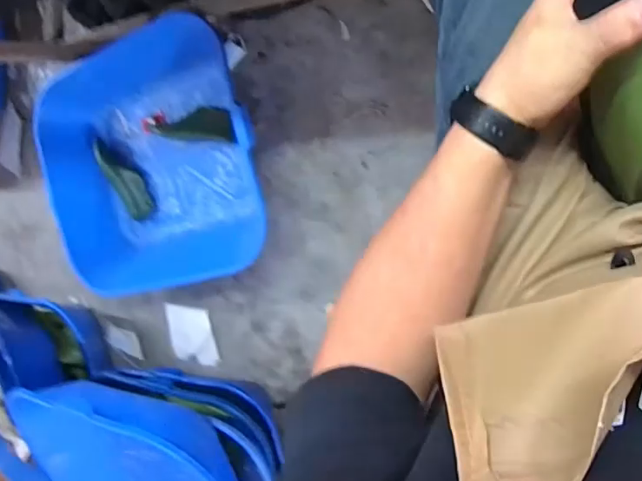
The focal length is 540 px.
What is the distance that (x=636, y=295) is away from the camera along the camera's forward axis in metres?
0.257

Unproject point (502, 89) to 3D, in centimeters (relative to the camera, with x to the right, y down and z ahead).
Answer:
(11.1, -9.4, 31.0)

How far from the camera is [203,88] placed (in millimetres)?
1090

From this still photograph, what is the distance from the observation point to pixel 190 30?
1.064m

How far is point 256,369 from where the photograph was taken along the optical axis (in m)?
1.313

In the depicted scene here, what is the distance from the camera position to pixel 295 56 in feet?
3.442

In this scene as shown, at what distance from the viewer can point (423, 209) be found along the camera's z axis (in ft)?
1.124

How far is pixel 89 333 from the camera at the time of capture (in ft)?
4.764

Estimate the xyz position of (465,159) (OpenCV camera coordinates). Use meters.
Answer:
(0.091, -0.051, 0.327)

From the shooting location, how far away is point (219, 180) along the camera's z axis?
1.210 metres

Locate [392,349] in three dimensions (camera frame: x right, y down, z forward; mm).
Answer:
(46, 73, 352)

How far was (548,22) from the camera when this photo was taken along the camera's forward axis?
0.286m
